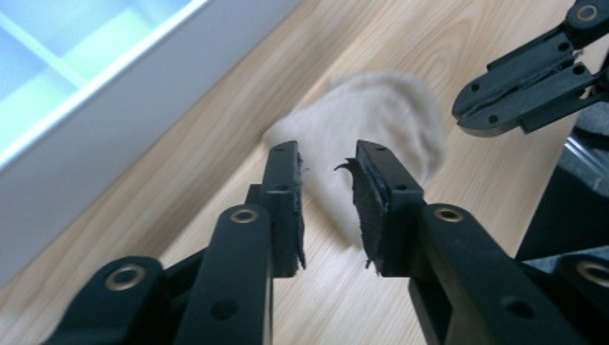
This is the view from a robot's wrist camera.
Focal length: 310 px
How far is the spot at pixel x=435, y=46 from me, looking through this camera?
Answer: 236 millimeters
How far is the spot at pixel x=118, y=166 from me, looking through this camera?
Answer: 151 millimeters
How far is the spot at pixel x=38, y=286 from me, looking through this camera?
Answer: 147 millimeters
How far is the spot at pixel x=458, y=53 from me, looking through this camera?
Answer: 238 millimeters
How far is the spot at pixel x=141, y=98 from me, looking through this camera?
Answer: 124 millimeters
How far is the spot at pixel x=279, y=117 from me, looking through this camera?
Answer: 195 millimeters
